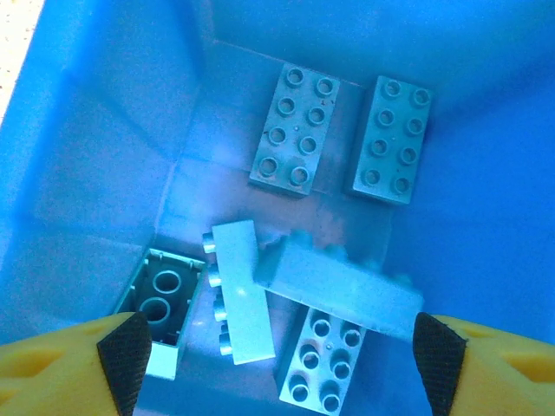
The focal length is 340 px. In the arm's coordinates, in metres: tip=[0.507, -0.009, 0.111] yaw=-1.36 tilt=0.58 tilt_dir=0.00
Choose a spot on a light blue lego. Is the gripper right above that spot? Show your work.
Light blue lego: pixel (303, 101)
Going straight down, the gripper lands at: (264, 295)
Offset right in the image ≈ 0.021 m
Offset up in the image ≈ 0.096 m
Image right, in the arm's axes = (cos(yaw), sin(yaw)) = (cos(-1.36), sin(-1.36)) = (0.209, -0.978)
Image up, in the arm's axes = (-sin(yaw), cos(yaw)) = (0.978, 0.209)
Move = offset right × image right + offset up × image up = 0.021 × (0.209, -0.978) + 0.096 × (0.978, 0.209) = (0.098, 0.000) m
Target = tip + move = (0.507, -0.009) + (0.098, 0.000) = (0.605, -0.009) m
Distance to move = √(0.098² + 0.000²) = 0.098 m
Lined up (within 0.02 m)? 0.098 ≥ 0.02, so no
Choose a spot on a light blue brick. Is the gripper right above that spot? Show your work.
Light blue brick: pixel (316, 279)
Going straight down, the gripper lands at: (264, 295)
Offset right in the image ≈ 0.019 m
Offset up in the image ≈ 0.009 m
Image right, in the arm's axes = (cos(yaw), sin(yaw)) = (cos(-1.36), sin(-1.36)) = (0.209, -0.978)
Image up, in the arm's axes = (-sin(yaw), cos(yaw)) = (0.978, 0.209)
Move = offset right × image right + offset up × image up = 0.019 × (0.209, -0.978) + 0.009 × (0.978, 0.209) = (0.013, -0.017) m
Target = tip + move = (0.507, -0.009) + (0.013, -0.017) = (0.520, -0.026) m
Distance to move = √(0.013² + (-0.017)²) = 0.021 m
Lined up (within 0.02 m)? 0.021 ≥ 0.02, so no
